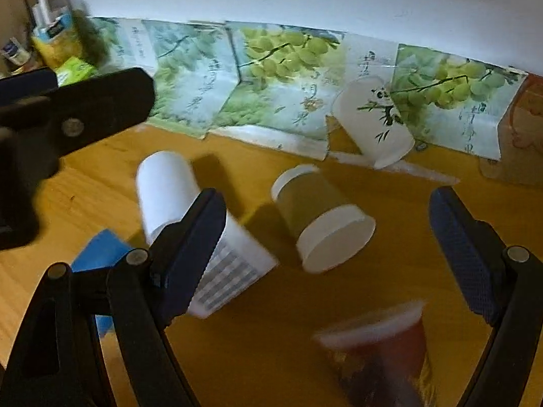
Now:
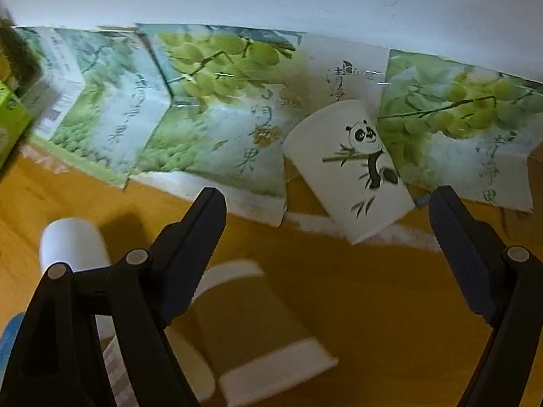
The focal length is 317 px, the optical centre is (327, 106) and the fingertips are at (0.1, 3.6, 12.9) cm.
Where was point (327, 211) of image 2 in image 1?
[358, 144]
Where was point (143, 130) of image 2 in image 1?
[217, 100]
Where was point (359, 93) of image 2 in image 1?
[379, 74]
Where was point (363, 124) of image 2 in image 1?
[381, 90]
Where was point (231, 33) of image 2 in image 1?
[297, 31]
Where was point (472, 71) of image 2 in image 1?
[449, 57]
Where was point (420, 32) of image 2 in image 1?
[417, 33]
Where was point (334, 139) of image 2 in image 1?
[364, 96]
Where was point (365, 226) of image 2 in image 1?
[383, 150]
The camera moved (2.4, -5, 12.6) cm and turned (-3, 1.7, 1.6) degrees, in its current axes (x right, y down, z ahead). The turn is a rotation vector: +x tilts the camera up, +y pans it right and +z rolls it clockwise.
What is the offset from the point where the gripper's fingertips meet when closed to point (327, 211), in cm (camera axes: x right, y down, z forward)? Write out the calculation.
Match in image 1: (358, 144)
Lens distortion: small
Corrected for the turn = (358, 144) rotated by (3, -1.7, -1.6) degrees = (349, 126)
Disparity in y = 126 − 211 = -85 px
Pixels from centre = 126 − 106 = 20 px
Depth = (focal length × move down − pixels from centre × move ahead) / disparity = (317 × (-5) − 20 × 12.6) / (-85) = (-1585 − 252) / (-85) = -1837 / (-85) = 21.6 cm
Right of the camera ≈ 0.0 cm
Down from the camera ≈ 7.4 cm
Offset = (right, down, depth) − fingertips = (0.0, 7.4, 21.6) − (0.1, 3.6, 12.9) = (-0.1, 3.8, 8.7) cm
If I closed now, would that point be between the fingertips? no
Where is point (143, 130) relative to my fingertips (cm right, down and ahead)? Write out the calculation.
Match in image 1: (217, 100)
Lens distortion: too large to triangulate
Estimated depth ≈ 27.9 cm
Right of the camera ≈ -18.4 cm
Down from the camera ≈ 2.4 cm
Offset = (right, down, depth) − fingertips = (-18.4, 2.4, 27.9) − (0.1, 3.6, 12.9) = (-18.5, -1.2, 15.0) cm
If I closed now, would that point be between the fingertips? no
